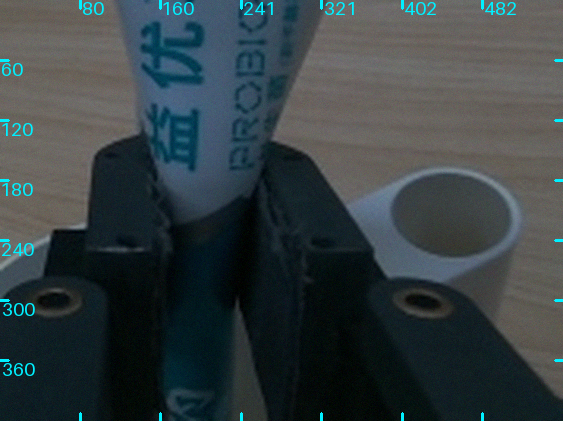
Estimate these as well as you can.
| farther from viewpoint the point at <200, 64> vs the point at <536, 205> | point at <536, 205> |
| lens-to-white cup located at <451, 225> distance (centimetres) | 13.6 |
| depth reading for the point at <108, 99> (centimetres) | 32.1 |
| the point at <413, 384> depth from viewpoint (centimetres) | 6.5 |
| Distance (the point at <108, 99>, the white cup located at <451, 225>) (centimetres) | 22.4 |
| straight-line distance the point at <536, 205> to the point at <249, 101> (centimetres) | 19.4 |
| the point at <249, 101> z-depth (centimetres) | 8.0 |
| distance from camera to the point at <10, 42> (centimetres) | 36.7 |
